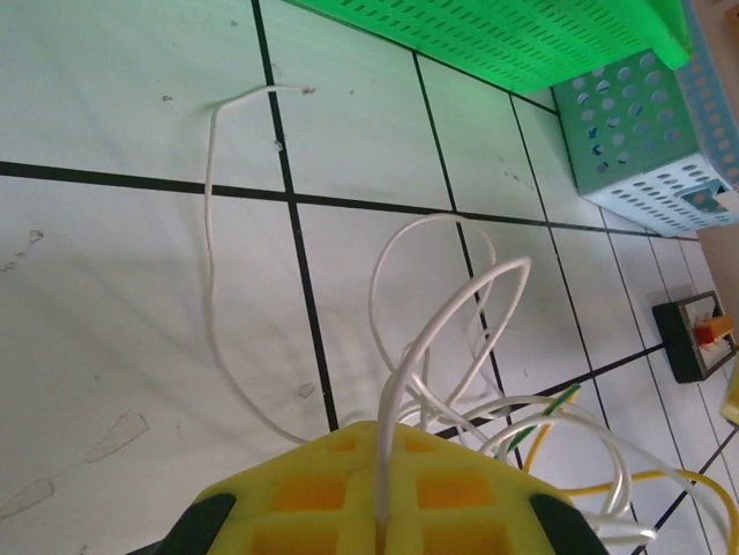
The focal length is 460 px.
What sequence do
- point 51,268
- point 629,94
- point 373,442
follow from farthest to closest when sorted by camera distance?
point 629,94
point 51,268
point 373,442

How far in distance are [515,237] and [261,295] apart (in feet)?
0.567

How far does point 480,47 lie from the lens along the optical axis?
0.246 metres

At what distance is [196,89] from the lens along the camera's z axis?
157mm

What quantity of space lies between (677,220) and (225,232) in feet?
1.370

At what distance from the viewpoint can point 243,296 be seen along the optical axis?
0.483ft

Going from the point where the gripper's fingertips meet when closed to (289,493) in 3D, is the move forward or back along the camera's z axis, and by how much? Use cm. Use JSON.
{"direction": "back", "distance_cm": 2.3}

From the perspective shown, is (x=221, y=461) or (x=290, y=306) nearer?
(x=221, y=461)

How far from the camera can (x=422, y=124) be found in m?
0.240

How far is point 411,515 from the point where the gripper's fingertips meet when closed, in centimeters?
3.5

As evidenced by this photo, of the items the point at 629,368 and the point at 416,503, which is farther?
the point at 629,368

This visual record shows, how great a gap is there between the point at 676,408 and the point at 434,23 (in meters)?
0.340

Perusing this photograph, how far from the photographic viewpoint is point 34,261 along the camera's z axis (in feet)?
0.370

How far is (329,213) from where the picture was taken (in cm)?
18.1

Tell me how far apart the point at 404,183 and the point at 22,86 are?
0.146 m

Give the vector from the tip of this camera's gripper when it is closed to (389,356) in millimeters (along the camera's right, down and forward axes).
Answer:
(7, -4, 87)

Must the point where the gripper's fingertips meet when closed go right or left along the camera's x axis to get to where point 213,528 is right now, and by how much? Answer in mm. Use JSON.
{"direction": "left", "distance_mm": 21}

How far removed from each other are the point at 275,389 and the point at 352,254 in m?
0.063

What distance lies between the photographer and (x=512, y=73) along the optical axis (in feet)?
0.922

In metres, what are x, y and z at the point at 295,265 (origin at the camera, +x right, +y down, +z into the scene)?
(-0.026, -0.005, 0.164)

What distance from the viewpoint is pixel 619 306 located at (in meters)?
0.342

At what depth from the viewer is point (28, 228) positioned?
0.375 feet

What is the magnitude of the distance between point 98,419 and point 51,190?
6.1 cm

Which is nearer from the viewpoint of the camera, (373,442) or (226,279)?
(373,442)

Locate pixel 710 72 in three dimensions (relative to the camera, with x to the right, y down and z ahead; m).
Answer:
(0.347, -0.210, 0.457)

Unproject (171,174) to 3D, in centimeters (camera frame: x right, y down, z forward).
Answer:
(-6.2, -3.3, 14.3)

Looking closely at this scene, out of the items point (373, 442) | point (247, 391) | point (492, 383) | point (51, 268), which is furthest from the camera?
point (492, 383)
